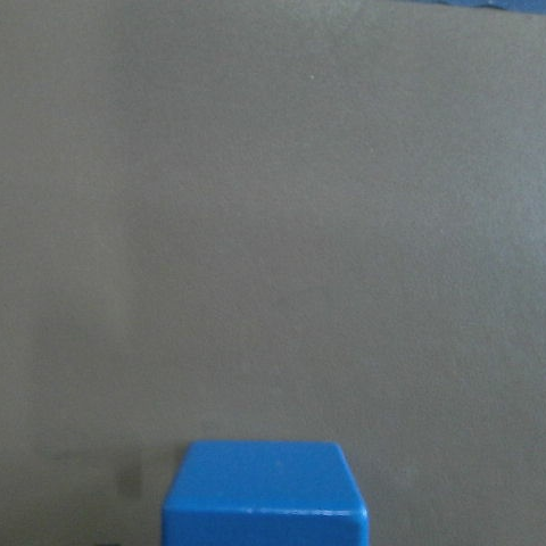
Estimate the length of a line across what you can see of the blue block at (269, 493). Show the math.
True span ≈ 4.9 cm
Opposite edges: (168, 493), (360, 493)
Span in the image = 360 − 168 = 192 px
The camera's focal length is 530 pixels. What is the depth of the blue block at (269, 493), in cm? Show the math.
Depth = focal length × true span ÷ span in the image = 530 × 4.9 ÷ 192 = 13.5 cm
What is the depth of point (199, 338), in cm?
18.0
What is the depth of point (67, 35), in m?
0.18
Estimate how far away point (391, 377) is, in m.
0.18
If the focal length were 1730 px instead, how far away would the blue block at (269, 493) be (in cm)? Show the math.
Depth = focal length × true span ÷ span in the image = 1730 × 4.9 ÷ 192 = 44.2 cm
